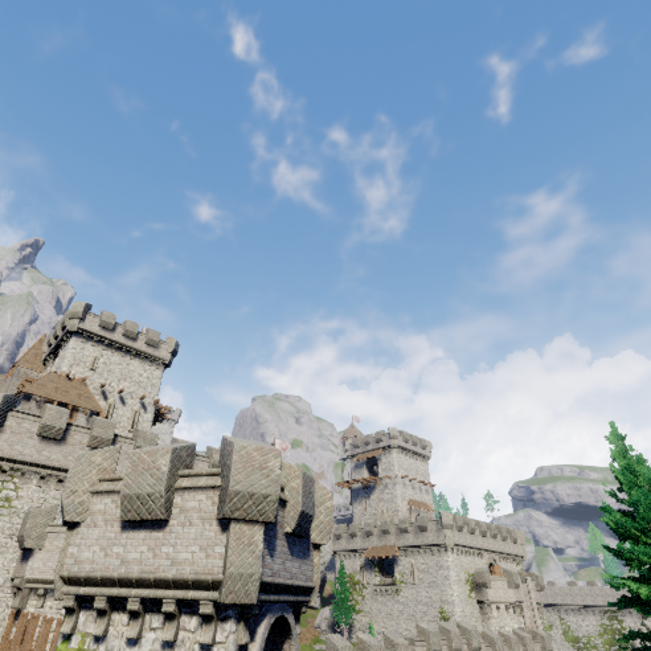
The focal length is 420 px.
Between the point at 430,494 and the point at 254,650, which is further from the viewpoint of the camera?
the point at 430,494

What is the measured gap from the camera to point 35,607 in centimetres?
1917

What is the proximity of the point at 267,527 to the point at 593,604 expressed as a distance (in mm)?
81949

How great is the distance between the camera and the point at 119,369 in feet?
138

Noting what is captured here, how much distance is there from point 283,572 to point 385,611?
2125 inches

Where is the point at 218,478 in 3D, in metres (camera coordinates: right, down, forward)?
(-2.84, 4.10, 10.82)

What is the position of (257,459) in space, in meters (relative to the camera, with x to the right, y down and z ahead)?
(-1.79, 3.54, 10.70)

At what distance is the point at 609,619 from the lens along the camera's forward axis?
66.7 metres

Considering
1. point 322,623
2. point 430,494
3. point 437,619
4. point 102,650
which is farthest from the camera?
point 430,494

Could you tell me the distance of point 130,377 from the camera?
140 feet

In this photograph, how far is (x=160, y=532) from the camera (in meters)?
10.4

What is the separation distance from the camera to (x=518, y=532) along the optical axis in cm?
6580

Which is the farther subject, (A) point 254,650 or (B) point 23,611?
(B) point 23,611

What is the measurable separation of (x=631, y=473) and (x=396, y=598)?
45.3 meters

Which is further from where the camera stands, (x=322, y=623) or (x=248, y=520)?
(x=322, y=623)

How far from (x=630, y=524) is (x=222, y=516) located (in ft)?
60.5

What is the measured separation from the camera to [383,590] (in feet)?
184

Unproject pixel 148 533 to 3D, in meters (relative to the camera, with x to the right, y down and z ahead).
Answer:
(-4.61, 5.47, 10.45)

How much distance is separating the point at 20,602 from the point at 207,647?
17077 mm

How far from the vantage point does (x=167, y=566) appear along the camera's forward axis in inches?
389

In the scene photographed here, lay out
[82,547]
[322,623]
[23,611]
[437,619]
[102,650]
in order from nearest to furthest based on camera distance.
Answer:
[102,650], [82,547], [23,611], [437,619], [322,623]

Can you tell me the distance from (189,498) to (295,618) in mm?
5677

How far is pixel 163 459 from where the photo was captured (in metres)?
10.9
